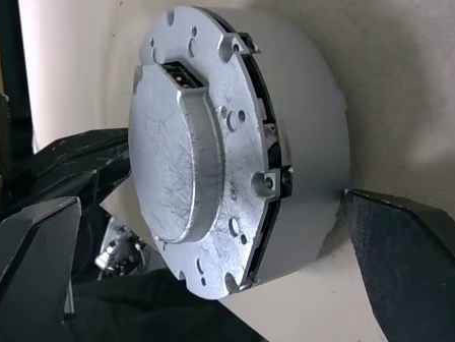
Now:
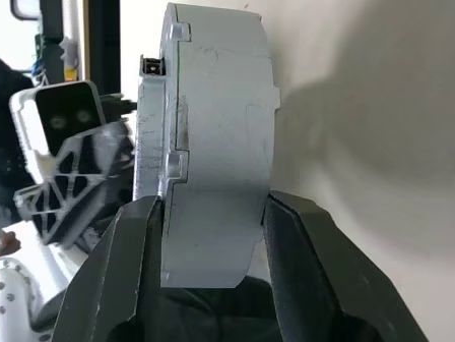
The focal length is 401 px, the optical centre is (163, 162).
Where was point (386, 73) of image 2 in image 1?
hidden
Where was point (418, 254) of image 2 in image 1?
hidden
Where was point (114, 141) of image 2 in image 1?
moved
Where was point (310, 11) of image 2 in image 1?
hidden
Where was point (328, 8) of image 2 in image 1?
hidden
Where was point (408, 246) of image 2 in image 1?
hidden
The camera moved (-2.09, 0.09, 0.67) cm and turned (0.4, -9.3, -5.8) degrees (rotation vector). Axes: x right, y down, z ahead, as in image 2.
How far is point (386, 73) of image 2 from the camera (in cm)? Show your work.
Match in image 1: hidden, so can't triangulate
Estimated depth: about 13.4 cm
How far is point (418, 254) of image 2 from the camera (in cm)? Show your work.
Match in image 1: hidden, so can't triangulate
Estimated depth: about 12.5 cm
